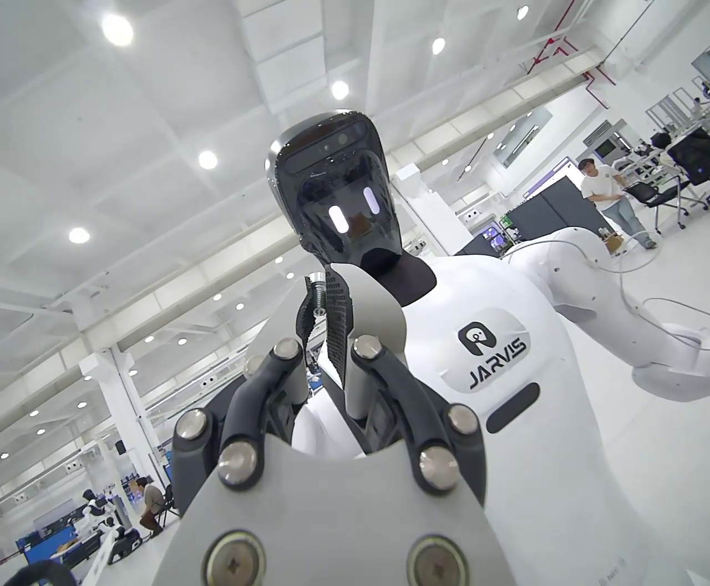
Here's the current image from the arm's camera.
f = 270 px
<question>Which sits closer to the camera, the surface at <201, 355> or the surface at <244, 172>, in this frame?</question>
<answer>the surface at <244, 172></answer>
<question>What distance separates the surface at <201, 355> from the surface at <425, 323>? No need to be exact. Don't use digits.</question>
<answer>twenty-five feet</answer>
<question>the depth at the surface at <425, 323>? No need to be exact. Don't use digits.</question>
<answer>one foot</answer>
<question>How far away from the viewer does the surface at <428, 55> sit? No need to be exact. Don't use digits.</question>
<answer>fourteen feet</answer>
